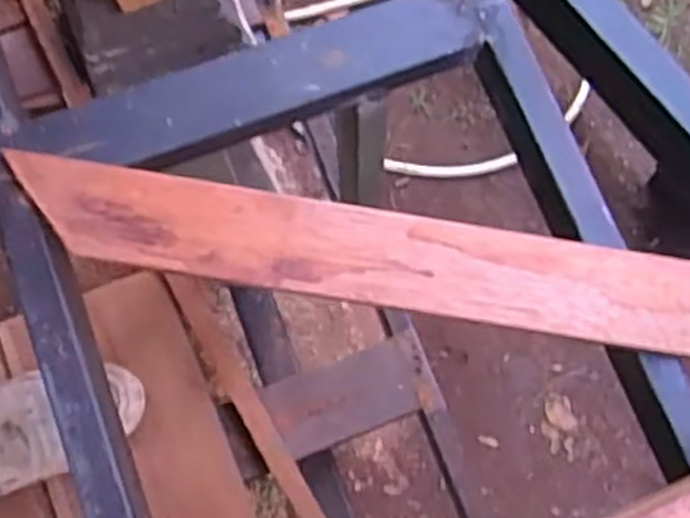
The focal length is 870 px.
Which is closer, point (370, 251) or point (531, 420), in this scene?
point (370, 251)

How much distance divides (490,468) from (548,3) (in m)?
0.874

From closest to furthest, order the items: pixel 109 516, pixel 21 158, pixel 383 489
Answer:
pixel 109 516 → pixel 21 158 → pixel 383 489

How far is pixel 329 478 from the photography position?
1008mm

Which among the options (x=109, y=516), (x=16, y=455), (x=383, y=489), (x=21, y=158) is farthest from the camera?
(x=383, y=489)

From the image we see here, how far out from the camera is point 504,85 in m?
0.649

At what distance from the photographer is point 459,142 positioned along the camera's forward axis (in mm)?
1849

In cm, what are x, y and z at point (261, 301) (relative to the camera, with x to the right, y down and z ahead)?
(-10.4, 5.3, 109.7)

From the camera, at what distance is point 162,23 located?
984 millimetres

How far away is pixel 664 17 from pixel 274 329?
122.7cm

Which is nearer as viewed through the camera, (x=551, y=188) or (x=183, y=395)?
(x=551, y=188)

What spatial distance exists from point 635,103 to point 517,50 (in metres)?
0.984

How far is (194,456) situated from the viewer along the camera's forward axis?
936 mm

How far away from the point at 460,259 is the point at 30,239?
291 millimetres

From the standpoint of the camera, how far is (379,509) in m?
1.621

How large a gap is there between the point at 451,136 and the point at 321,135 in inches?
32.01

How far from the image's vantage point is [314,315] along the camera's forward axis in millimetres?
1719

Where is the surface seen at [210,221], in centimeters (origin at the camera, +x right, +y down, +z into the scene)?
(-9.0, -2.5, 59.3)

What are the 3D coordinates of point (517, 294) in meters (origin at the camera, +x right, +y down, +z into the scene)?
(0.114, 0.024, 0.573)

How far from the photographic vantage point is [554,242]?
0.581 m

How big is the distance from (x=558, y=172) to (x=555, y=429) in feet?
3.606

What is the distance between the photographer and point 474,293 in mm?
574
